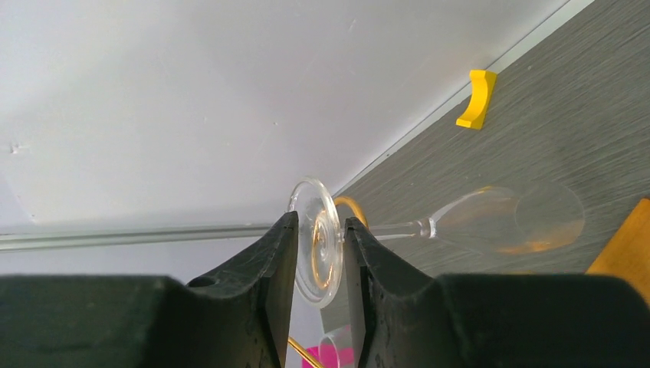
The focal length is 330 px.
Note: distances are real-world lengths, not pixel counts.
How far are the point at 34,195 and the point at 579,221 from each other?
0.79 m

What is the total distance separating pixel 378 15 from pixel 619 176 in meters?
0.29

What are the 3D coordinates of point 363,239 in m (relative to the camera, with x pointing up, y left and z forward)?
(-0.018, -0.012, 0.109)

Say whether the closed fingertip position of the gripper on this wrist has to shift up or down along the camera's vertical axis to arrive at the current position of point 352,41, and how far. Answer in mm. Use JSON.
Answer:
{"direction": "up", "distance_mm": 181}

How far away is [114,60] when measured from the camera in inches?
13.50

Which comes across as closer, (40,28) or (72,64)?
(40,28)

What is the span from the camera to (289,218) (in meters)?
0.14

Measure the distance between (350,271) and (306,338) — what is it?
2.872 feet

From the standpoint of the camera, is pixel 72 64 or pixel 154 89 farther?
pixel 154 89

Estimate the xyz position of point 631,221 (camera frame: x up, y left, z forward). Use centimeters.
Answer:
(-3.3, -27.9, 30.0)

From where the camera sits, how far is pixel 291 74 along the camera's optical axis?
0.41 meters

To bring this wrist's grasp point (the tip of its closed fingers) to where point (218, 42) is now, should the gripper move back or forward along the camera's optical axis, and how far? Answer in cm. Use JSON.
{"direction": "forward", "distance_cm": 19.7}

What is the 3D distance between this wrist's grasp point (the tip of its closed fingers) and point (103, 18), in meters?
0.30

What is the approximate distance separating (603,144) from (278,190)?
555mm

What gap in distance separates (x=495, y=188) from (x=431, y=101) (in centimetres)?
16.9

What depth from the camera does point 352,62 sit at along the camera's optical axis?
0.41 metres

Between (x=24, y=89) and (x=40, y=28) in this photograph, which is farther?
(x=24, y=89)

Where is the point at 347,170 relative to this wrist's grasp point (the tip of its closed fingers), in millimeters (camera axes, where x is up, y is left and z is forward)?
(47, -47, 550)

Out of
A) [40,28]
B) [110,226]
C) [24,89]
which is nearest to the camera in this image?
[40,28]

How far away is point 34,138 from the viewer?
0.43m

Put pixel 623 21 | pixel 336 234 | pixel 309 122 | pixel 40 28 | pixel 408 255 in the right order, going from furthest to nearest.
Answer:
pixel 408 255
pixel 309 122
pixel 623 21
pixel 40 28
pixel 336 234

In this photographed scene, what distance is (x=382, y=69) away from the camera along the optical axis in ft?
1.42

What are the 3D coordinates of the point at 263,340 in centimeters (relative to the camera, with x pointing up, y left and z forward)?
(-3.2, 1.3, 6.8)

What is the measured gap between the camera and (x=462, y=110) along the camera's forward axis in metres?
0.49

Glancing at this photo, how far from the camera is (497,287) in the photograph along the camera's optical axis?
0.111 feet

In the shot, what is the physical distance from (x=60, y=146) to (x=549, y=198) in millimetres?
630

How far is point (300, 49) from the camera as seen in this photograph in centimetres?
37.7
